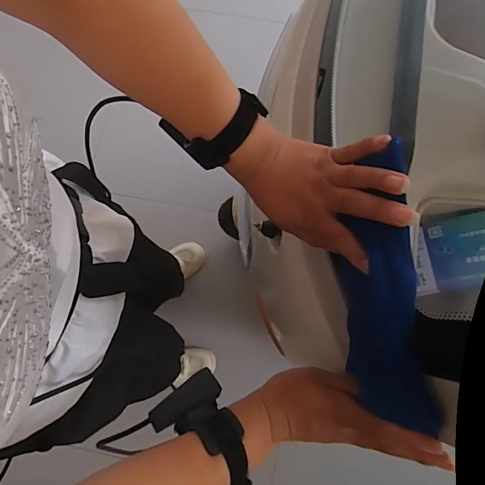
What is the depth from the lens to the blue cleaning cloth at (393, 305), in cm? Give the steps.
Edges: (391, 138), (436, 438)
Actual size parallel to the image plane ≈ 24.0 cm
Apparent size = √((436 − 391)² + (438 − 138)²) = 303 px
Focal length ≈ 390 px
Distance from the camera = focal length × actual size / apparent size = 390 × 24.0 / 303 = 30.9 cm
